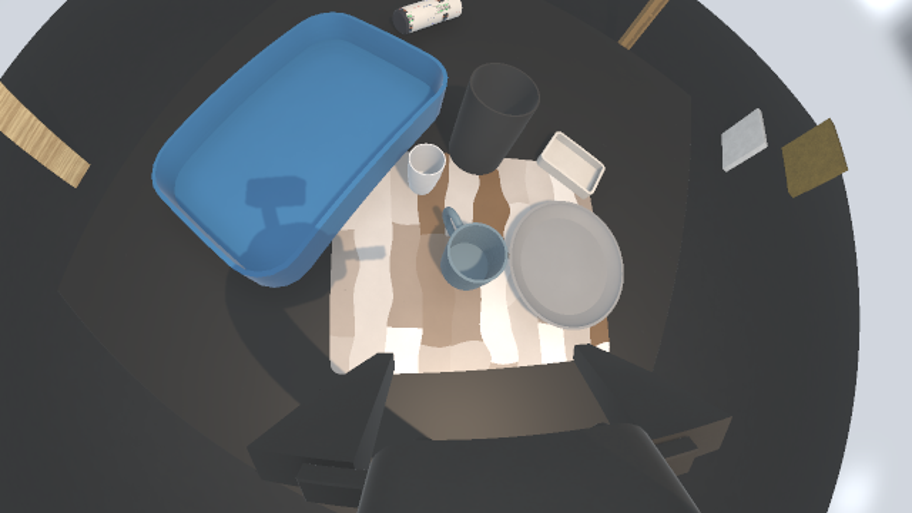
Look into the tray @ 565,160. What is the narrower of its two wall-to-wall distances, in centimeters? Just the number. 6.5
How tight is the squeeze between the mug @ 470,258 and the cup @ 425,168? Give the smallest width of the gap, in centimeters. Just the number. 3.6
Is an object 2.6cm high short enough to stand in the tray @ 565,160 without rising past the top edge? no
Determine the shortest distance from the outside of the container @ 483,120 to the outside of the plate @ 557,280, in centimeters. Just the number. 8.1
